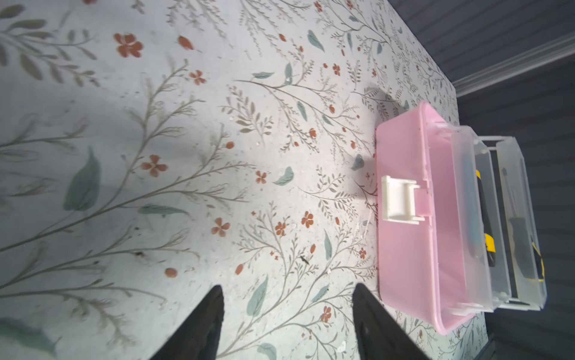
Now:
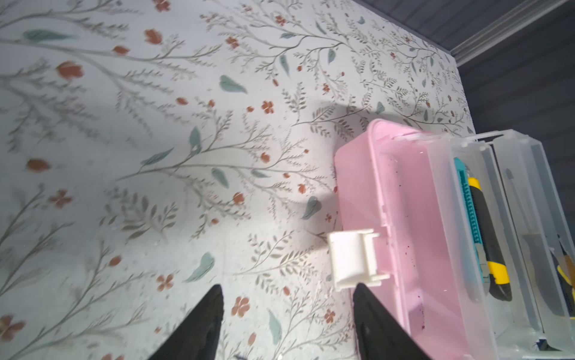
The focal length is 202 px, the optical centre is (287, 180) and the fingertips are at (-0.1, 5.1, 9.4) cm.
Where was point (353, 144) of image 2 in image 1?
[397, 119]
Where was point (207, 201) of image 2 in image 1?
[293, 125]
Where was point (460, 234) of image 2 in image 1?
[470, 205]
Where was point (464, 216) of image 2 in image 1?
[477, 190]
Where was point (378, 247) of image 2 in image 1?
[417, 196]
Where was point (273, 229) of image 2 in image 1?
[332, 168]
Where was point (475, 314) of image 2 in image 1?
[475, 265]
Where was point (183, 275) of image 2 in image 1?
[273, 177]
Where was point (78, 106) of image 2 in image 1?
[214, 8]
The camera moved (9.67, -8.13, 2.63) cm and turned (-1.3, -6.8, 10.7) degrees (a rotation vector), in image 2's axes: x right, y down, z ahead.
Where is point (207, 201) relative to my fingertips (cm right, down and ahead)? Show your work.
In image 1: (293, 125)
Lens distortion: small
Without the rotation = (293, 125) rotated by (1.3, 6.8, -10.7) degrees = (306, 117)
Parallax in x = 306 - 207 = 99 px
Pixels from centre = 306 - 287 = 19 px
Depth = (focal length * move right - pixels from centre * move ahead) / parallax = (202 * 9.67 - 19 * 2.63) / 99 = (1953.34 - 49.97) / 99 = 1903.37 / 99 = 19.2 cm
Right of the camera = (x - centre x) * depth / focal length = (207 - 287) * 19.2 / 202 = -7.6 cm
Down from the camera = (y - centre y) * depth / focal length = (201 - 180) * 19.2 / 202 = 2.0 cm
From the fingertips = (right, down, depth) - fingertips = (-7.6, 2.0, 19.2) - (-0.1, 5.1, 9.4) = (-7.5, -3.1, 9.8) cm
Would the fingertips close on that exact spot? no
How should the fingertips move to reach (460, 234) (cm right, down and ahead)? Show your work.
In image 1: (470, 205)
Lens distortion: small
Without the rotation = (470, 205) rotated by (1.3, 6.8, -10.7) degrees = (520, 162)
Parallax in y = 162 - 234 = -72 px
Pixels from centre = 162 - 180 = -18 px
Depth = (focal length * move down - pixels from centre * move ahead) / parallax = (202 * (-8.13) - (-18) * 2.63) / (-72) = (-1642.26 - (-47.34)) / (-72) = -1594.92 / (-72) = 22.2 cm
Right of the camera ≈ 19.0 cm
Down from the camera ≈ 5.6 cm
From the fingertips = (right, down, depth) - fingertips = (19.0, 5.6, 22.2) - (-0.1, 5.1, 9.4) = (19.1, 0.5, 12.8) cm
Would the fingertips close on that exact spot? no
